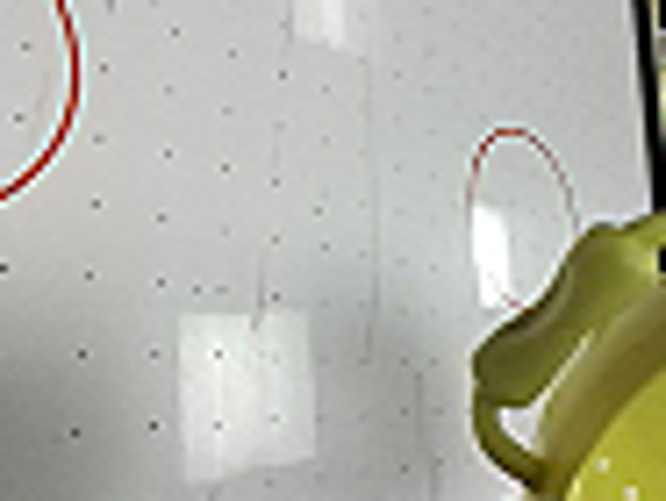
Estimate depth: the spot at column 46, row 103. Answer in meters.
Close to 0.24 m.
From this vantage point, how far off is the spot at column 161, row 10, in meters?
That's 0.28 m.
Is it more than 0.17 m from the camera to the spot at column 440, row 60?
yes
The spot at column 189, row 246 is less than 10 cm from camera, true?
no
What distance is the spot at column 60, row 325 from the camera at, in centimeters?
Close to 23 cm.
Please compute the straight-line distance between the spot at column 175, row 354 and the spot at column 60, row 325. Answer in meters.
About 0.04 m, straight-line.
